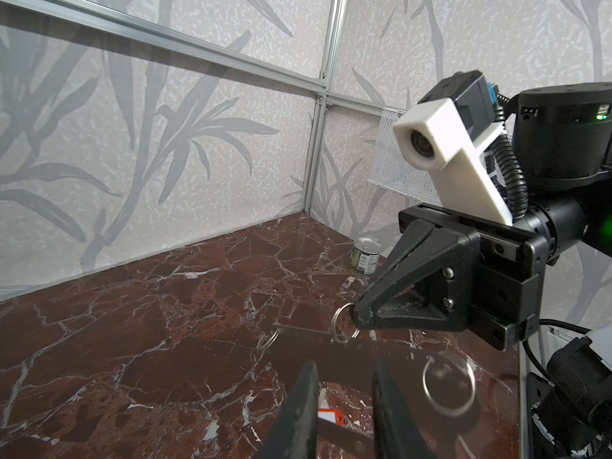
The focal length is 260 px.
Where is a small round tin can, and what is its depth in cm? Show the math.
Position in the image: (365, 254)
Edge pixels: (361, 273), (369, 238)
Apparent size = sqrt((369 - 361)**2 + (273 - 238)**2) = 36 px
True size ~ 8.9 cm
Depth = focal length * true size / apparent size = 260 * 8.9 / 36 = 64.3 cm
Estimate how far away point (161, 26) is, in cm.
42.7
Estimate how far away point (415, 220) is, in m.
0.190
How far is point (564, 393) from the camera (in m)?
0.357
